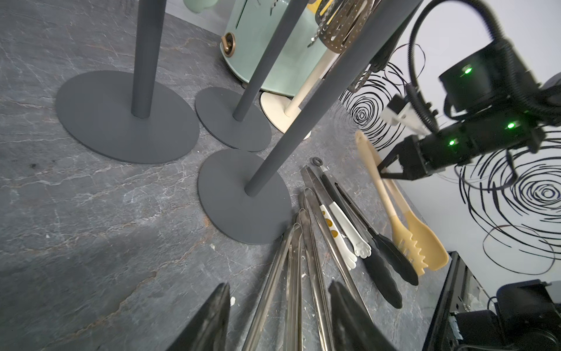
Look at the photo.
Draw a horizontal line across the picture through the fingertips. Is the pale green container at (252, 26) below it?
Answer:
no
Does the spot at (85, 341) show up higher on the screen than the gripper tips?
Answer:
no
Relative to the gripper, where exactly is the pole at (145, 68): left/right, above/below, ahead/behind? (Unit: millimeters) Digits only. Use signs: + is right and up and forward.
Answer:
(-136, +90, +162)
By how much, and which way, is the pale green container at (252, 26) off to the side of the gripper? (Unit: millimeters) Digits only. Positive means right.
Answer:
-46
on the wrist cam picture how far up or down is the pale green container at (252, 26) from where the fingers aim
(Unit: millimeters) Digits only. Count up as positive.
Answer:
+154
